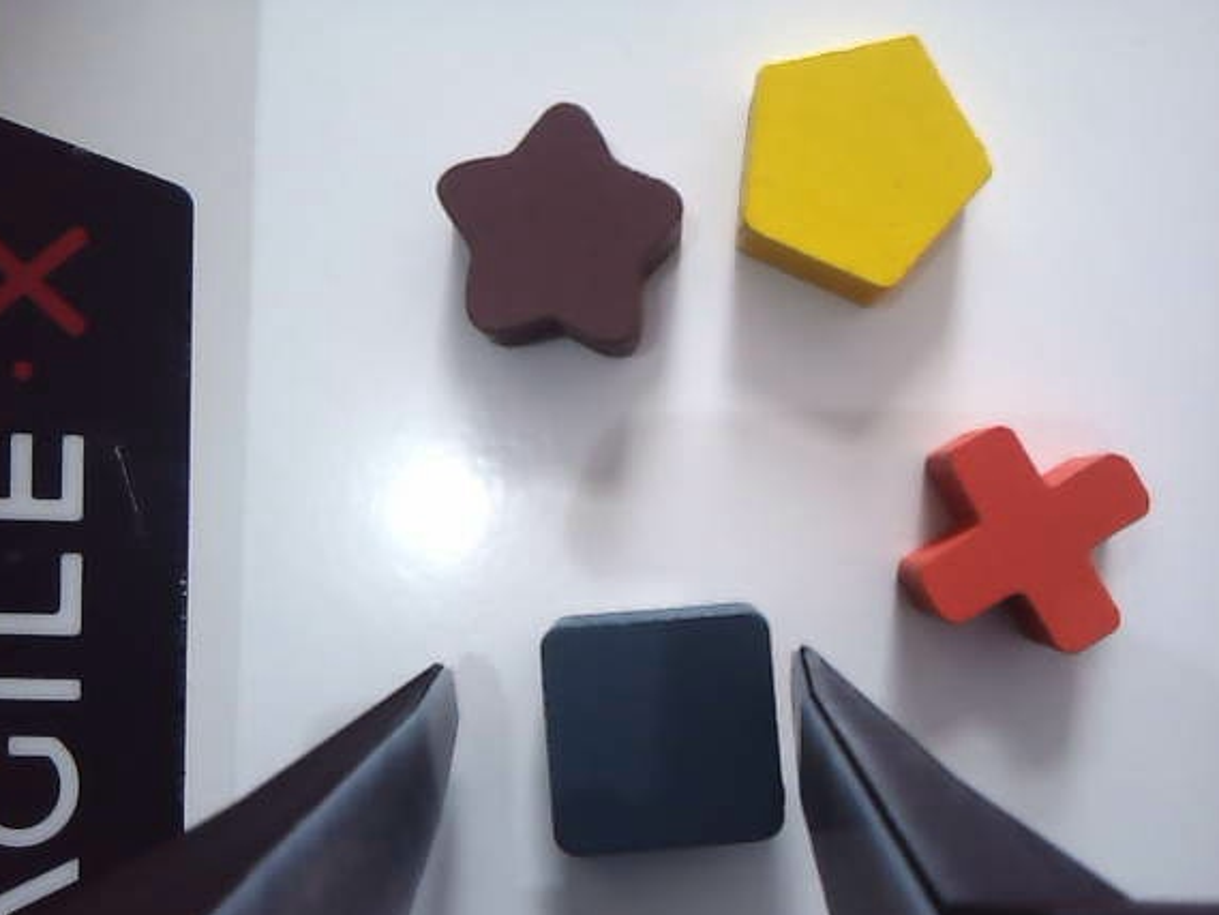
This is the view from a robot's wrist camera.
Width across the dark brown star at column 562, row 226, please.

approximately 34 mm

Would you mind estimating how wide the cube at column 665, row 727 is?

approximately 32 mm

What's the camera's distance to the yellow pentagon at column 860, row 159?

approximately 141 mm

How far away does the cube at column 665, row 727 sit from the point where this was shot?

approximately 134 mm

